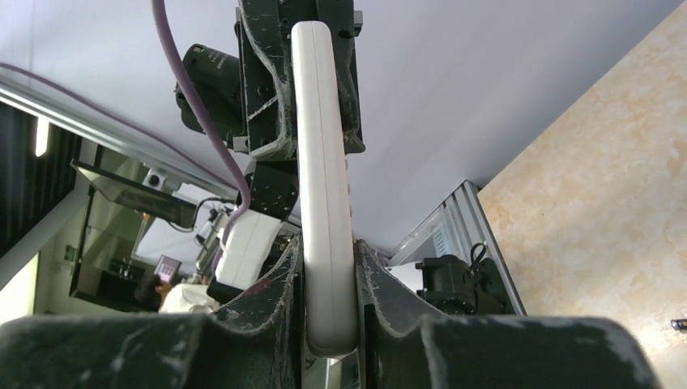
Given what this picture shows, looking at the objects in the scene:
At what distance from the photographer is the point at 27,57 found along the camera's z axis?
0.62 metres

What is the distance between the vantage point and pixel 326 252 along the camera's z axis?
0.369ft

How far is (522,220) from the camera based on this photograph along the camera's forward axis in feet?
1.89

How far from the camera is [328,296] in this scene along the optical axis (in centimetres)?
10.8

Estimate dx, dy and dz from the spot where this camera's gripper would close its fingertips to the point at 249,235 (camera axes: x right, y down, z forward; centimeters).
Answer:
(-10.3, 2.3, 24.7)

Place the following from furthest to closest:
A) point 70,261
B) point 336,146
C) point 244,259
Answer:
point 70,261 > point 244,259 > point 336,146

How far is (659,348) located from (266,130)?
43.9cm

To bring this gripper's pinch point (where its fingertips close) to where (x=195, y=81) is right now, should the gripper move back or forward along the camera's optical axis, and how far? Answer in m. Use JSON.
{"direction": "forward", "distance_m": 0.123}

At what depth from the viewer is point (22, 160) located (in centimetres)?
299.0

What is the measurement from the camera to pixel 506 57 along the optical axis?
0.59 meters

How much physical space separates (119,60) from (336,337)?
2.302ft

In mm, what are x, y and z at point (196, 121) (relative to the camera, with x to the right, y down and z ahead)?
(-128, -65, 303)

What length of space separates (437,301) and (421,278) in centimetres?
4.1

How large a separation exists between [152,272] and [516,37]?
364.6cm

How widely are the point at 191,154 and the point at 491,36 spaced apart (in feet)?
2.00

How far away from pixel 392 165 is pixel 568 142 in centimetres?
31.7

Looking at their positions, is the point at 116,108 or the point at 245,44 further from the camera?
the point at 116,108

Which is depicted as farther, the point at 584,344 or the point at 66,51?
the point at 66,51

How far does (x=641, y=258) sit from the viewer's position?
1.311ft

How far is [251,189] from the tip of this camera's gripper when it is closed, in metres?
0.20

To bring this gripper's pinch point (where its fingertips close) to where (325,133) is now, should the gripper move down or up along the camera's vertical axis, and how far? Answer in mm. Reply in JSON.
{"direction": "up", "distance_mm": 43}

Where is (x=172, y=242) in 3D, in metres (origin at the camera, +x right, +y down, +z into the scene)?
(-1.664, 0.444, 3.381)

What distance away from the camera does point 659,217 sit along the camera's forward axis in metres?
0.40

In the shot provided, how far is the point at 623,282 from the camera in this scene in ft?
1.33

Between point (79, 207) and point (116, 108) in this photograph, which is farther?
point (79, 207)

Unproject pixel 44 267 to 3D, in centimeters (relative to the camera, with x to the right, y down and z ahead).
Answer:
(-332.2, 77.7, 383.5)

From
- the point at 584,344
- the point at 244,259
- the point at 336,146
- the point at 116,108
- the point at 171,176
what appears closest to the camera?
the point at 584,344
